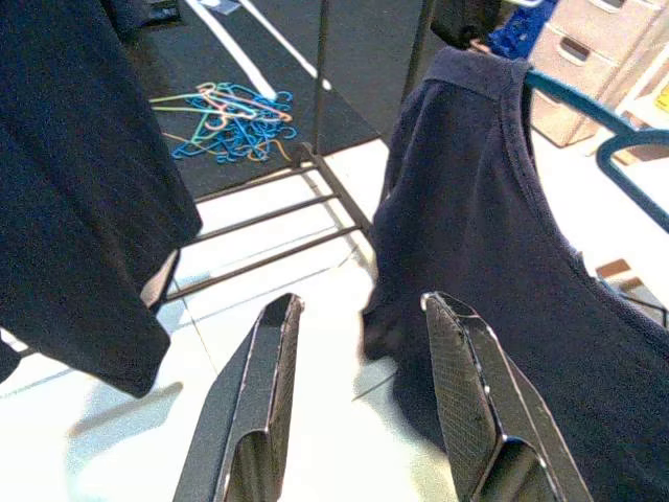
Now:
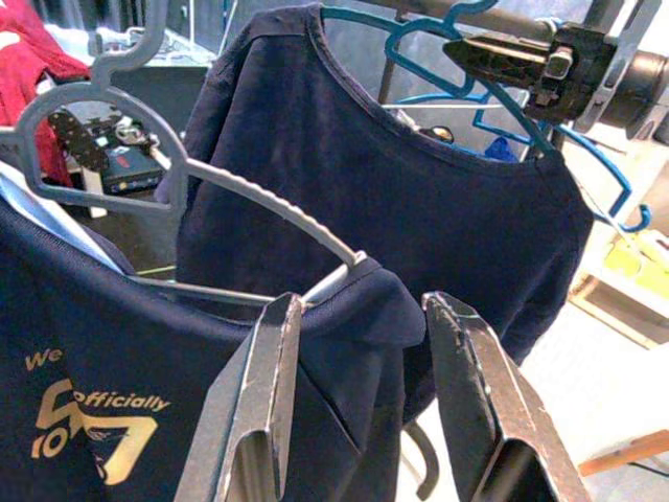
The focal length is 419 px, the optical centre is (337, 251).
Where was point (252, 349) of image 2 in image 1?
on the gripper
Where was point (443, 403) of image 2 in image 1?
on the gripper
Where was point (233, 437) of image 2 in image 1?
on the gripper
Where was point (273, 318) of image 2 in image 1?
on the gripper
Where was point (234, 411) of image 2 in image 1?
on the gripper
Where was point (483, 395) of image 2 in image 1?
on the gripper
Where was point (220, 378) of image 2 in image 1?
on the gripper
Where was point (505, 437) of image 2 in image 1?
on the gripper
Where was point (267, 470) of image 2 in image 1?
on the gripper
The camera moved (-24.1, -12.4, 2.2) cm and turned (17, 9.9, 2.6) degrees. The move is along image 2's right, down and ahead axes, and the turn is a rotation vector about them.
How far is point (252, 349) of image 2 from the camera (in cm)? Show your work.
Same point in image 1: it moves with the camera, so can't triangulate
Depth ≈ 8.3 cm
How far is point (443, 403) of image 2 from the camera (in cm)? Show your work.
Same point in image 1: it moves with the camera, so can't triangulate
Depth ≈ 9.0 cm
